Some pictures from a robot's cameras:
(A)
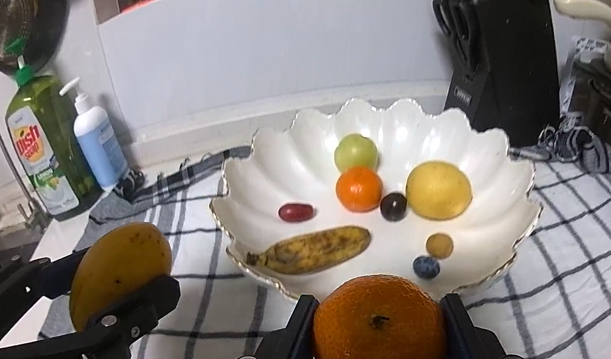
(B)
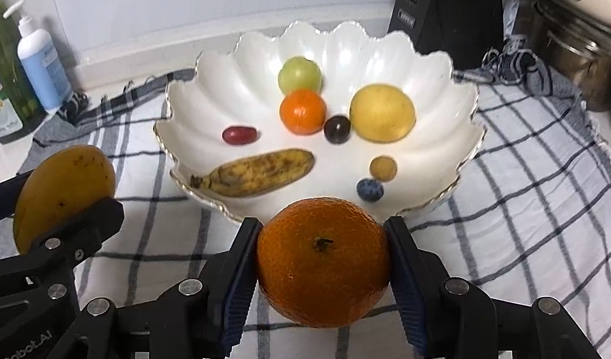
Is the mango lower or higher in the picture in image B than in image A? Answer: higher
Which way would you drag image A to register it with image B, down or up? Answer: up
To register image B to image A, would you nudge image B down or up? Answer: down
